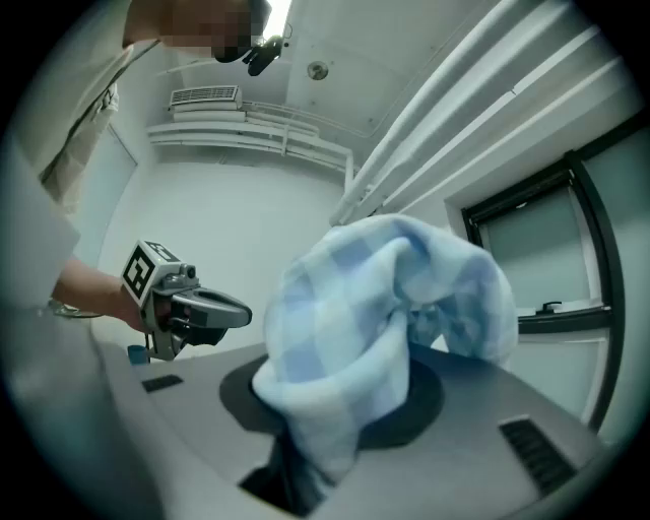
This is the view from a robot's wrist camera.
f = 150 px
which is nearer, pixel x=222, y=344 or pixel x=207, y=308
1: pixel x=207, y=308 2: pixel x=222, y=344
1
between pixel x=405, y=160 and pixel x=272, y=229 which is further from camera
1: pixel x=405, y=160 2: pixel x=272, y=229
2
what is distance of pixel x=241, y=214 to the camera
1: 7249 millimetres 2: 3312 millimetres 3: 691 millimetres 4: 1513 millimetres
4
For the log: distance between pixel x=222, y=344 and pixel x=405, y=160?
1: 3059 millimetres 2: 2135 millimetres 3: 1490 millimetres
2
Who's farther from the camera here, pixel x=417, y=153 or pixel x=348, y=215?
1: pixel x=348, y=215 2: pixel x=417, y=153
1
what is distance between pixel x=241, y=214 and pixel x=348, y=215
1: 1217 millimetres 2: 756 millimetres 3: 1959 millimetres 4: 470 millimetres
1
